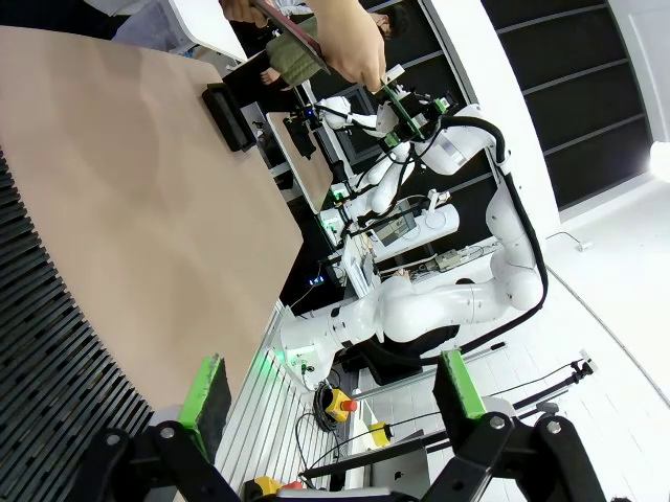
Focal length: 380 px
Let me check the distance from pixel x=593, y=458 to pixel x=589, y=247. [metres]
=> About 2.905 m
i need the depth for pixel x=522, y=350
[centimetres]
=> About 320.6 cm
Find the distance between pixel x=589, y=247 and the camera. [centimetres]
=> About 394.2 cm
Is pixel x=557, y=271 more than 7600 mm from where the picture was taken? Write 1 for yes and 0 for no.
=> 0
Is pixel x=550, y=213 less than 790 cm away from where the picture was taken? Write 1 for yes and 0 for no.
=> 1
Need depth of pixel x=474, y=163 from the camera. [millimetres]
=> About 4772 mm
